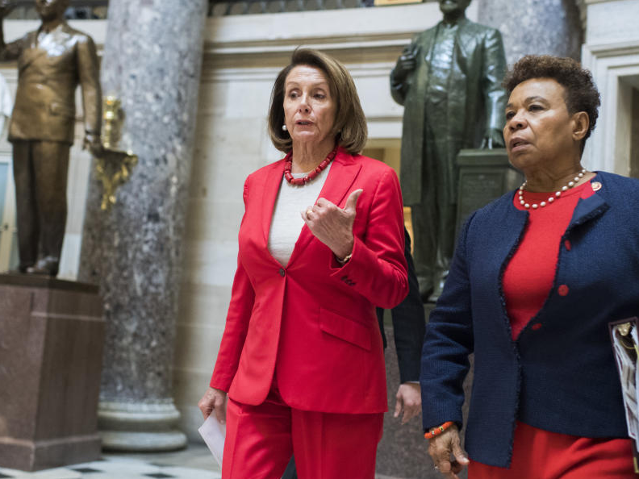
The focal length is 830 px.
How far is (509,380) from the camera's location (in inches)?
70.5

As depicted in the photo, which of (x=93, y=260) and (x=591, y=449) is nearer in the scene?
(x=591, y=449)

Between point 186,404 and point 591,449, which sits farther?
point 186,404

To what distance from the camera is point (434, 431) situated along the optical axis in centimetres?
187

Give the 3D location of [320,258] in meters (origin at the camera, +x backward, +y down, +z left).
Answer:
(-2.03, 0.05, 0.00)

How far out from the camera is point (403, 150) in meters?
4.99

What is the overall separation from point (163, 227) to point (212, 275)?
0.93 meters

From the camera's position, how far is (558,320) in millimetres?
1740

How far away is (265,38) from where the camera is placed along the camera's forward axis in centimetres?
797

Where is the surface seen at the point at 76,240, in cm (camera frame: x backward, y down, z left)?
(-822, 1, 238)

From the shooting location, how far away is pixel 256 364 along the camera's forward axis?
6.83 feet

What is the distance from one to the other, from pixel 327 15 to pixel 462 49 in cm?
324

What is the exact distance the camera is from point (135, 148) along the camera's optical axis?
7.24m

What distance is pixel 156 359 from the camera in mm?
7207

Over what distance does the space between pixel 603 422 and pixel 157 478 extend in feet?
15.2

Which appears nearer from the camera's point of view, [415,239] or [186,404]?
[415,239]

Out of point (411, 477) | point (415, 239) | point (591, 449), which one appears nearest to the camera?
point (591, 449)

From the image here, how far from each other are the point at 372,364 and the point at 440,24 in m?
3.43

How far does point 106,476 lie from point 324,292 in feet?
13.6

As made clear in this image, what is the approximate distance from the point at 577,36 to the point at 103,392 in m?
4.80

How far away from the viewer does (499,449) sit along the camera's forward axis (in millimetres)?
1756

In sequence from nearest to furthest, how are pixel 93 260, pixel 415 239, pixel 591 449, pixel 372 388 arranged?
pixel 591 449 < pixel 372 388 < pixel 415 239 < pixel 93 260

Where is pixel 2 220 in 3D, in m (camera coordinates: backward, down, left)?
(-8.73, -0.20, 3.29)
